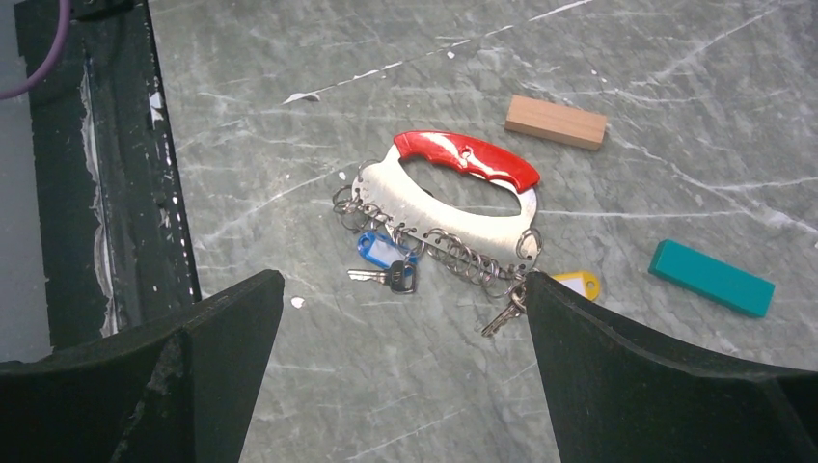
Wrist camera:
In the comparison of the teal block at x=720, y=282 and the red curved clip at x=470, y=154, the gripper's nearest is the red curved clip.
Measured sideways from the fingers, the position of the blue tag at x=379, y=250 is 0.02 m to the left.
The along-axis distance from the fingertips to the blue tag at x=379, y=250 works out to 0.11 m.
